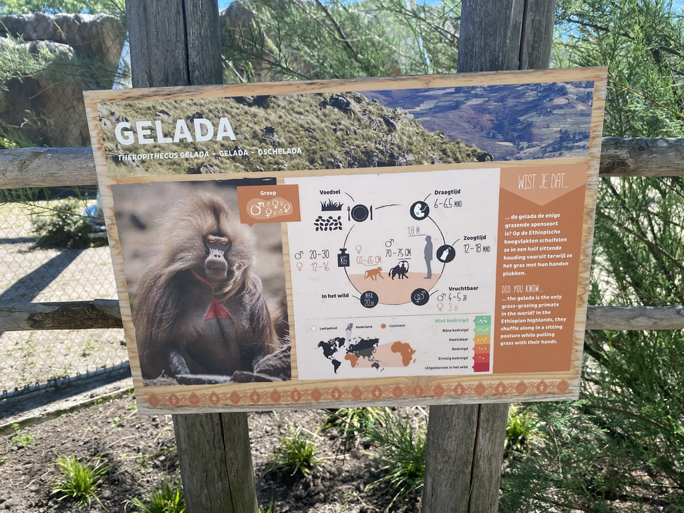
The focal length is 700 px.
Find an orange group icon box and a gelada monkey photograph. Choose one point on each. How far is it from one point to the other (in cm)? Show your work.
Orange group icon box: pixel (268, 204), depth ~ 106.6 cm
Gelada monkey photograph: pixel (202, 285), depth ~ 111.3 cm
Gap across the image ~ 16.7 cm
Depth gap = 111.3 - 106.6 = 4.7 cm
Straight-line distance = sqrt(gap across the image**2 + depth gap**2) = sqrt(16.7**2 + 4.7**2) = 17.3 cm
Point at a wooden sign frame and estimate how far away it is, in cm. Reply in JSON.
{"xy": [367, 216], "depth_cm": 107.4}
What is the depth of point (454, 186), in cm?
106.1
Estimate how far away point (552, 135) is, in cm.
104.2
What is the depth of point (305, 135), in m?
1.038
